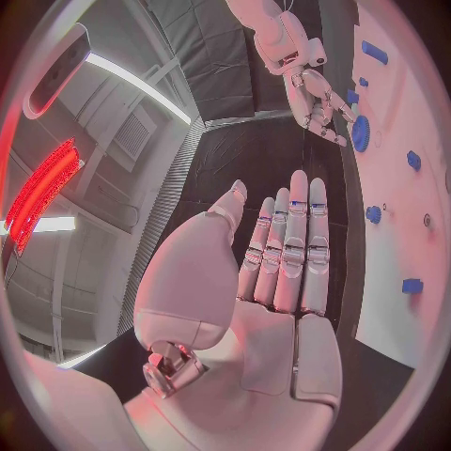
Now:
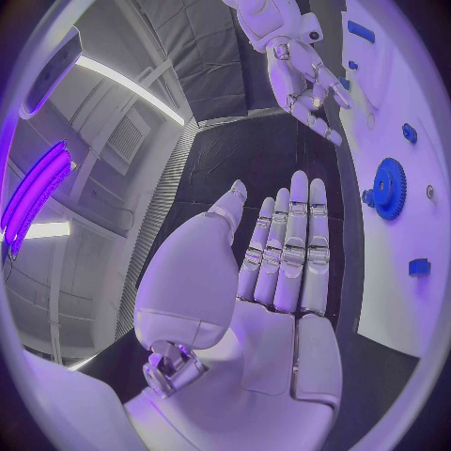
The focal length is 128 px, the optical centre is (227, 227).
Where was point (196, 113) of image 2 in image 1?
[203, 112]
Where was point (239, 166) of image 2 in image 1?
[245, 168]
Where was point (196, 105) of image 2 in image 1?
[203, 105]
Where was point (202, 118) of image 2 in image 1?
[209, 118]
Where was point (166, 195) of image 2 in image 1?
[172, 194]
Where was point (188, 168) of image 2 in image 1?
[194, 168]
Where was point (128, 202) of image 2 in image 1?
[133, 199]
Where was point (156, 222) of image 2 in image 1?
[161, 219]
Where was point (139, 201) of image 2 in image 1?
[144, 198]
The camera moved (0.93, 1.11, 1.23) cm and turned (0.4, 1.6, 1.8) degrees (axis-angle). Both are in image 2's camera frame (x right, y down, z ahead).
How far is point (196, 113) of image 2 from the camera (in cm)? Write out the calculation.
Match in image 1: (203, 112)
Lens distortion: too large to triangulate
Estimated depth ~ 119.5 cm
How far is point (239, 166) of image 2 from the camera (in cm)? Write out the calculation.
Match in image 1: (245, 168)
Lens distortion: too large to triangulate
Estimated depth ~ 91.5 cm
